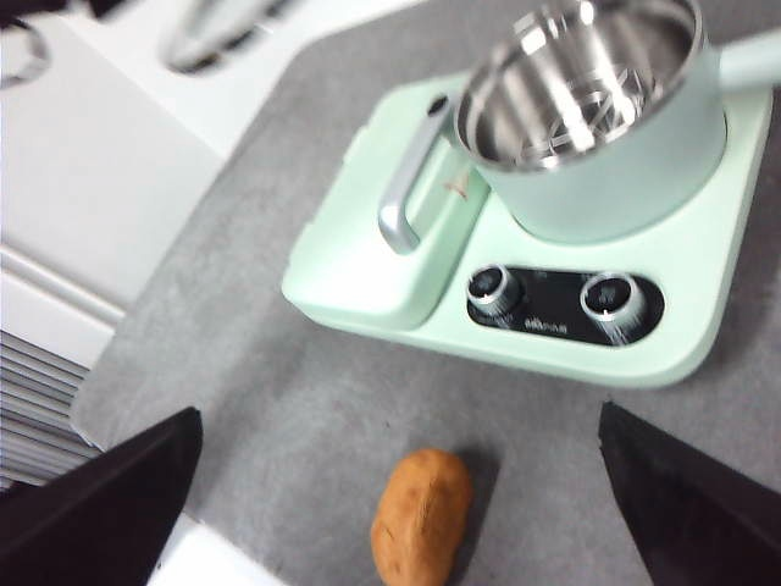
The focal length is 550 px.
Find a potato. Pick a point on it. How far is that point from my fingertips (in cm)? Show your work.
Where the fingertips would meet: at (404, 423), depth ~ 12.3 cm
Potato: at (419, 525), depth ~ 34.9 cm
Forward = object depth - fingertip depth = 34.9 - 12.3 = 22.6 cm
Right of the fingertips ~ 1.1 cm
Down from the fingertips ~ 11.9 cm
Distance = sqrt(forward**2 + right**2 + down**2) = sqrt(22.6**2 + 1.1**2 + 11.9**2) = 25.6 cm
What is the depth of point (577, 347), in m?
0.342
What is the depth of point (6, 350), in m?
1.288
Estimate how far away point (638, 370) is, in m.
0.314
